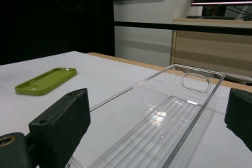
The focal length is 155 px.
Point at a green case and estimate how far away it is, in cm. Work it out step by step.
Location: (46, 82)
Edge pixels: (21, 94), (76, 69)
Span in the image = √((76 − 21)² + (94 − 69)²) = 60 px
Real span ≈ 15.2 cm
Distance = focal length × real span ÷ span in the image = 155 × 15.2 ÷ 60 = 39.3 cm
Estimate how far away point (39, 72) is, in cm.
46.6
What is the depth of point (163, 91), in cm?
30.5
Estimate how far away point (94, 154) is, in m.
0.194
